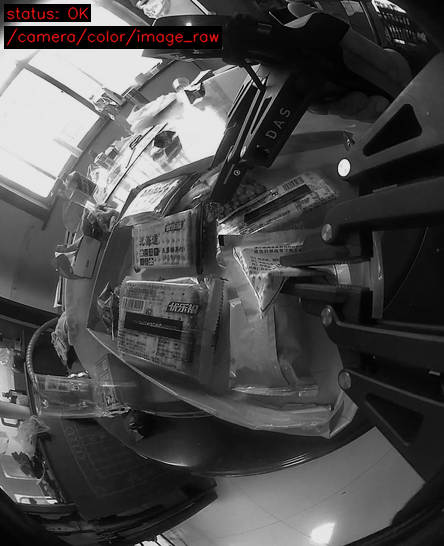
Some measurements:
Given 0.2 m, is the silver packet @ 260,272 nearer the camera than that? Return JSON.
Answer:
{"result": true}
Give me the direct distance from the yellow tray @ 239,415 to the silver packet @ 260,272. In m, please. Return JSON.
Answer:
{"result_m": 0.092}
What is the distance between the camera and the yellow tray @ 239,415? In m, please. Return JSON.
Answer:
{"result_m": 0.112}
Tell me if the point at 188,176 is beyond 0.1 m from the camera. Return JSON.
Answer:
{"result": true}
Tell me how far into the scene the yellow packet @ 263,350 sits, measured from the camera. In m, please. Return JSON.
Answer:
{"result_m": 0.128}
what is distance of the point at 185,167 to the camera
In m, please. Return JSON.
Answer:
{"result_m": 0.229}
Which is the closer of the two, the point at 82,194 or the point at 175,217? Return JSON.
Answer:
{"result": "point at 175,217"}
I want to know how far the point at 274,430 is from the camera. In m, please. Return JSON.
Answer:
{"result_m": 0.095}
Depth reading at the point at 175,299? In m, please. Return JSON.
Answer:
{"result_m": 0.160}
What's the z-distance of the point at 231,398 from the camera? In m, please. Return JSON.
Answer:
{"result_m": 0.141}
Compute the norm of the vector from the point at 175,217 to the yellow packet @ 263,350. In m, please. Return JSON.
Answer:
{"result_m": 0.152}
